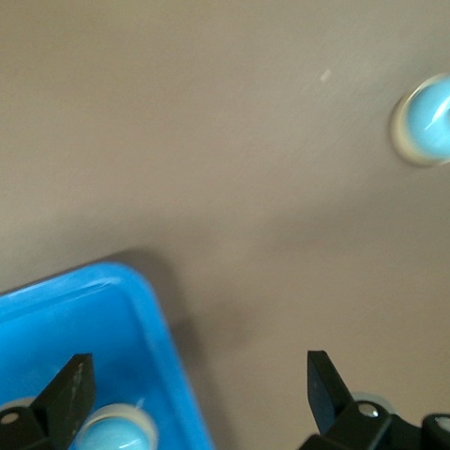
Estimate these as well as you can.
Which way, up or down in the wrist camera picture, should the jaws move so they point straight at the light-blue bell at (440, 121)?
Nudge it up.

Would you say the light-blue bell at (440, 121) is left or right of the gripper?
Right, no doubt.

How far forward, along the gripper's axis, is the light-blue bell at (440, 121) from the tips of the jaws? In centimeters, please.
10.7cm or so.

